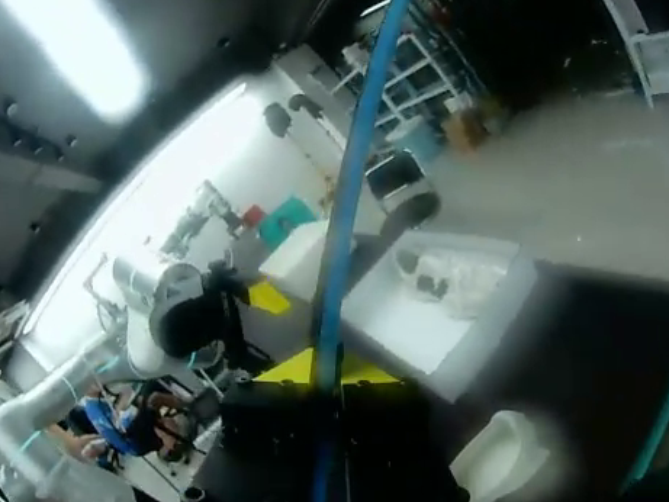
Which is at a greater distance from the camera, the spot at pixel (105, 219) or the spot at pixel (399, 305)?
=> The spot at pixel (105, 219)
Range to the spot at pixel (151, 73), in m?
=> 3.06m
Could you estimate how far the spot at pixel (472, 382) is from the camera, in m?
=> 0.45m
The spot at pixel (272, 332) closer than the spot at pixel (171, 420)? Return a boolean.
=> True
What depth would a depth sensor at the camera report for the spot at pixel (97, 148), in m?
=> 3.46m
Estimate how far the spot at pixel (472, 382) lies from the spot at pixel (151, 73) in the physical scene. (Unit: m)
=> 4.56m
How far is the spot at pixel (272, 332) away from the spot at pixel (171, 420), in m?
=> 1.60m
